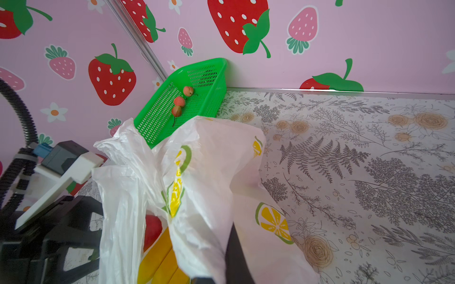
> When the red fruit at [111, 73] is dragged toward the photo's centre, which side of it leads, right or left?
Right
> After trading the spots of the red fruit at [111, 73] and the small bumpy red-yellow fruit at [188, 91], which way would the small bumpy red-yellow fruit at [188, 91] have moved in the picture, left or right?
Left
